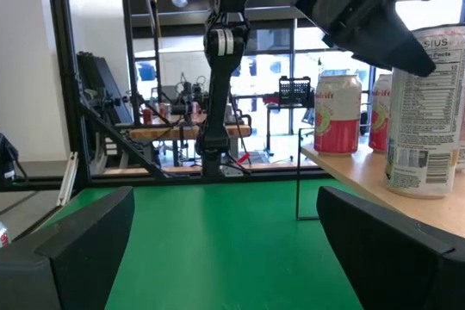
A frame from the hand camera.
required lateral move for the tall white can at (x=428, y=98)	right
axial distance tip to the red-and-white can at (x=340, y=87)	32.8 cm
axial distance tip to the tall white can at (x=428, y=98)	15.2 cm
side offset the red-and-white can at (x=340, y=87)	right 18.9 cm
